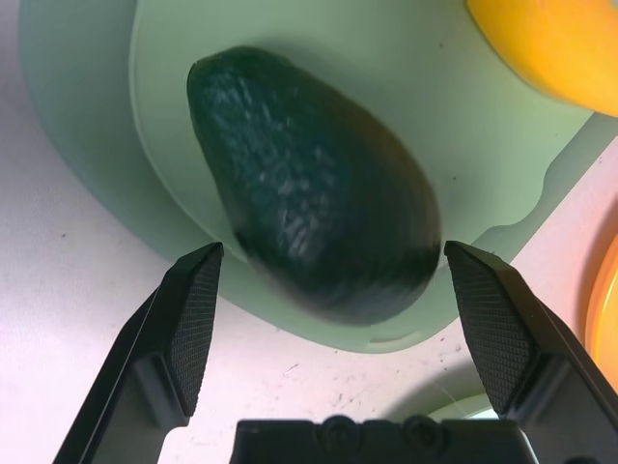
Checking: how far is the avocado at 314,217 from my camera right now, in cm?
10.1 cm
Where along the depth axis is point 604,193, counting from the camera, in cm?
18.3 cm
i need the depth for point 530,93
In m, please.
0.158 m
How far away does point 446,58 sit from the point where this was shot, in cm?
14.4 cm
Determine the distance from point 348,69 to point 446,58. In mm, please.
39 mm
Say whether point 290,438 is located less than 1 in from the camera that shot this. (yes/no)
no
